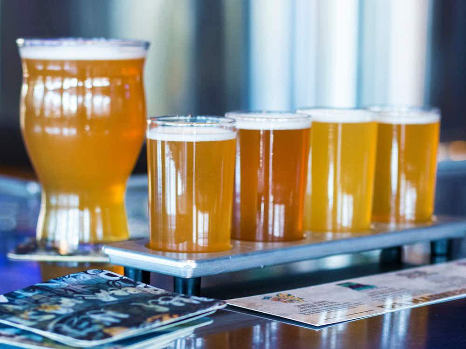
Grasp planning: width of the tulip-shaped beer glass at pixel (82,133) in m? Digits only. 0.086
Give me the depth of the tulip-shaped beer glass at pixel (82,133). Give it in m. Digits only. 0.866
